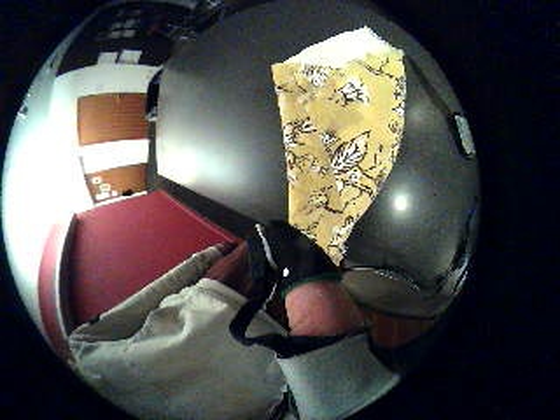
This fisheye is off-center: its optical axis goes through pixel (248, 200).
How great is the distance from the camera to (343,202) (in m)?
0.198

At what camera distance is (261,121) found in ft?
0.888

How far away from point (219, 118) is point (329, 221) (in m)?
0.374

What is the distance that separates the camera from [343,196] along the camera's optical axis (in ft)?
0.643

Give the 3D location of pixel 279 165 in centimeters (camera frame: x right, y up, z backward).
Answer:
(6.3, 7.4, -27.3)

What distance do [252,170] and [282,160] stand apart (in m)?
0.078

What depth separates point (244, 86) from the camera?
271mm

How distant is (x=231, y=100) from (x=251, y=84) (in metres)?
0.067

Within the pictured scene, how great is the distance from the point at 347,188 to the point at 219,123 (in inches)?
13.71

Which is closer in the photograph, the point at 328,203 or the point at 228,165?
the point at 328,203

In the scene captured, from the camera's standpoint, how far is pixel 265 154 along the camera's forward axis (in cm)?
28.6

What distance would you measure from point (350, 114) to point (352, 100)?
2.5 centimetres

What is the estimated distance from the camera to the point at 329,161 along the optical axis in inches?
8.09

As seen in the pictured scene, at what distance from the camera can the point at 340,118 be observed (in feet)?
0.563

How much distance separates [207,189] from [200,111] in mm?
270

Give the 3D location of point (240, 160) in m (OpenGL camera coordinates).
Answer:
(-0.020, 0.102, -0.329)

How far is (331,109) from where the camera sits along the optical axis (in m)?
0.177

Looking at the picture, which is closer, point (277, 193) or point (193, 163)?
point (277, 193)

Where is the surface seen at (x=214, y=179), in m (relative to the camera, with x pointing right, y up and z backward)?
(-0.105, 0.066, -0.407)

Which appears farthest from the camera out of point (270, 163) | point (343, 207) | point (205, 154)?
point (205, 154)

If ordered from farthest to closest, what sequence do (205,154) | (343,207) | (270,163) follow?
(205,154)
(270,163)
(343,207)

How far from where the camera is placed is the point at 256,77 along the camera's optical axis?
24.6 cm

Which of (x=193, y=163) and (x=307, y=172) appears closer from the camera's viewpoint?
(x=307, y=172)
